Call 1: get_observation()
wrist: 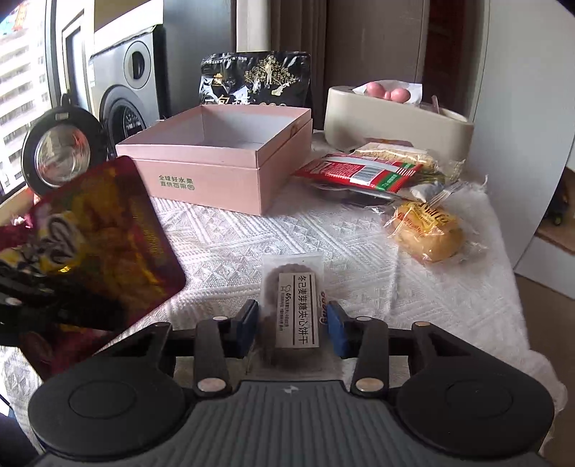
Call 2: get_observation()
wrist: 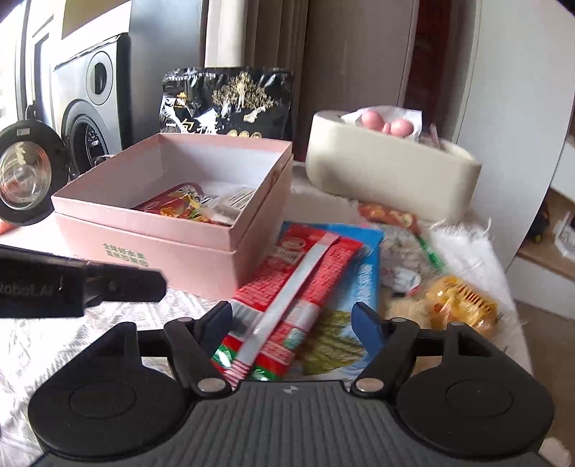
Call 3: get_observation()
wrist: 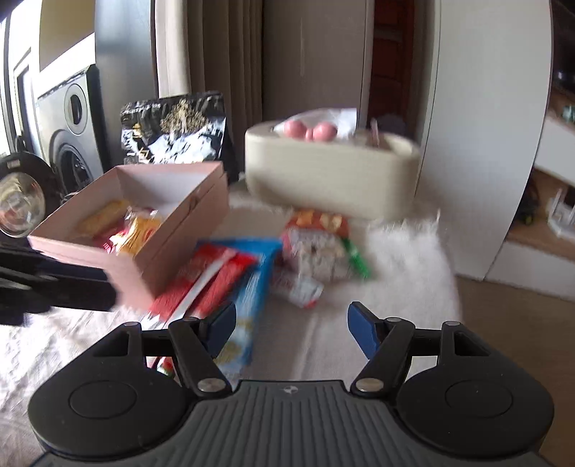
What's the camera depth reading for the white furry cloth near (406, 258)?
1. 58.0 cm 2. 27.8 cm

2.

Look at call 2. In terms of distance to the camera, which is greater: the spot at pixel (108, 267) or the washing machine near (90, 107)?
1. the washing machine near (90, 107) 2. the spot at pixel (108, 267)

1.

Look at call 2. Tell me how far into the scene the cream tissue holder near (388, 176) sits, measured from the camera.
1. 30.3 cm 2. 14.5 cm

1.

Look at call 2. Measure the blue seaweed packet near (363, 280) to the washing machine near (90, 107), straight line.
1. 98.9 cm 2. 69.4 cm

1.

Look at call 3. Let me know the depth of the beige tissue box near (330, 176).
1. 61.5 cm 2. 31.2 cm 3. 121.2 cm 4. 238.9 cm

2.

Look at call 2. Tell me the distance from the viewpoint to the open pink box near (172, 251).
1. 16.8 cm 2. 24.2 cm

1.

